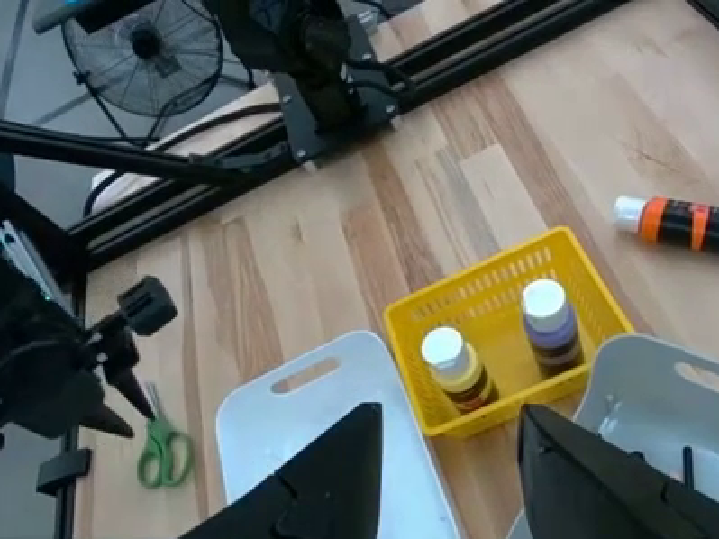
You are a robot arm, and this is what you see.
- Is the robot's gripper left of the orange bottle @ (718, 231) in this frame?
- Yes
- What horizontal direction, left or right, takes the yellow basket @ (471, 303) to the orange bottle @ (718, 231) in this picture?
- Right
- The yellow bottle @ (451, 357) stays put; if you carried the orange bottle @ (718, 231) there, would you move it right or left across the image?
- Left
